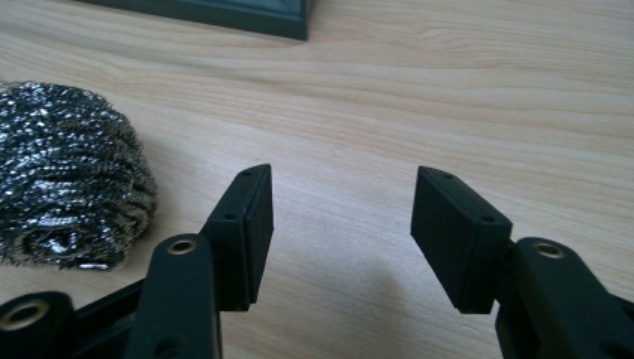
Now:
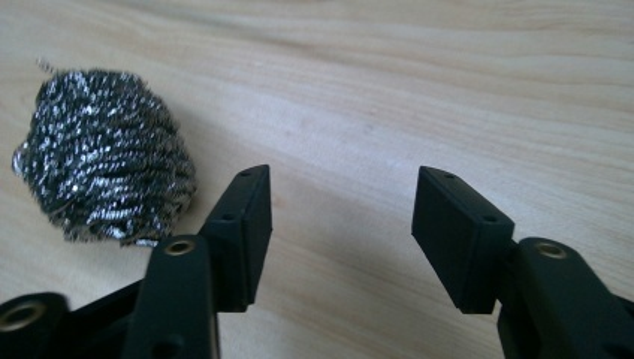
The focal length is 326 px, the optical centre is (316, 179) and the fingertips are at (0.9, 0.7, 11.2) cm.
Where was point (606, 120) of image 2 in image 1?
[557, 139]
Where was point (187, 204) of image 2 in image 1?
[144, 225]
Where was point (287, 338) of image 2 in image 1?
out of view
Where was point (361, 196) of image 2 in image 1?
[335, 216]
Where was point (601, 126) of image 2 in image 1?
[555, 144]
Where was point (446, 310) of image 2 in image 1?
[433, 330]
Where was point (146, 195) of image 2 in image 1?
[97, 202]
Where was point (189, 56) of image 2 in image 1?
[159, 91]
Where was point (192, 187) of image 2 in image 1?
[151, 205]
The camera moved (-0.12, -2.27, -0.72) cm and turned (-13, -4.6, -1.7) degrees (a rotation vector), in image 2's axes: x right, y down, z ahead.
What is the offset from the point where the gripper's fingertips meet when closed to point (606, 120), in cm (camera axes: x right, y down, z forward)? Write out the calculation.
In image 1: (557, 139)
Lens distortion: small
Corrected for the turn = (557, 139) rotated by (13, 4.6, 1.7) degrees = (618, 63)
Parallax in y = 63 - 120 = -57 px
Pixels from centre = 63 - 179 = -116 px
Depth = (focal length * move down - pixels from centre * move ahead) / parallax = (326 * (-2.27) - (-116) * (-0.72)) / (-57) = (-740.02 - 83.52) / (-57) = -823.54 / (-57) = 14.4 cm
Right of the camera = (x - centre x) * depth / focal length = (606 - 316) * 14.4 / 326 = 12.8 cm
Down from the camera = (y - centre y) * depth / focal length = (120 - 179) * 14.4 / 326 = -2.6 cm
From the fingertips = (right, down, depth) - fingertips = (12.8, -2.6, 14.4) - (0.9, 0.7, 11.2) = (11.9, -3.3, 3.2) cm
Would closing now pinch that exact spot? no
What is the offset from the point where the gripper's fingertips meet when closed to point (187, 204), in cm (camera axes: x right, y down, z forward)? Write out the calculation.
In image 1: (144, 225)
Lens distortion: small
Corrected for the turn = (144, 225) rotated by (13, 4.6, 1.7) degrees = (177, 146)
Parallax in y = 146 - 204 = -58 px
Pixels from centre = 146 - 179 = -33 px
Depth = (focal length * move down - pixels from centre * move ahead) / parallax = (326 * (-2.27) - (-33) * (-0.72)) / (-58) = (-740.02 - 23.76) / (-58) = -763.78 / (-58) = 13.2 cm
Right of the camera = (x - centre x) * depth / focal length = (187 - 316) * 13.2 / 326 = -5.2 cm
Down from the camera = (y - centre y) * depth / focal length = (204 - 179) * 13.2 / 326 = 1.0 cm
From the fingertips = (right, down, depth) - fingertips = (-5.2, 1.0, 13.2) - (0.9, 0.7, 11.2) = (-6.1, 0.3, 2.0) cm
Would closing now pinch that exact spot? no
